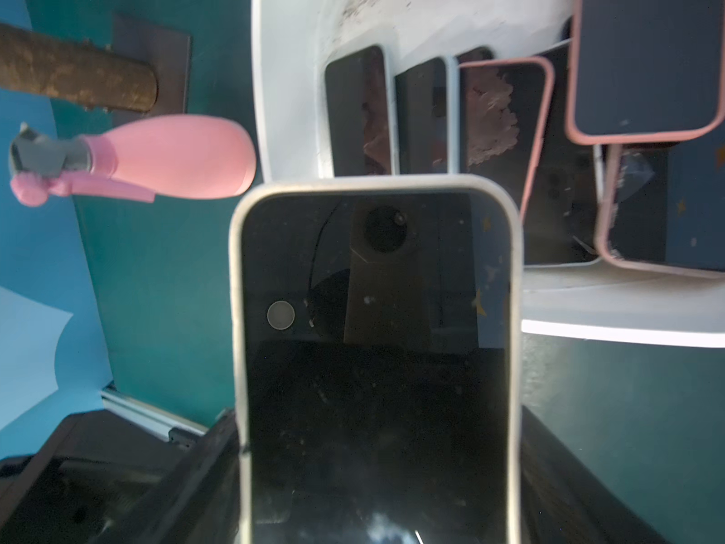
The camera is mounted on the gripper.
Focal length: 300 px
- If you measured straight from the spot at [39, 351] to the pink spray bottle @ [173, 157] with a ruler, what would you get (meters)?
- 0.532 meters
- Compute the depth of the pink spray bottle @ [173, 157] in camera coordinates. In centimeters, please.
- 26.5 centimeters
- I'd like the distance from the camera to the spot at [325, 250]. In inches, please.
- 3.0 inches
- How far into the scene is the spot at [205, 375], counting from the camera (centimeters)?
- 48.7 centimeters
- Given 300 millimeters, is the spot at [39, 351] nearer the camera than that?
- No
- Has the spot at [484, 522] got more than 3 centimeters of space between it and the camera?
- Yes
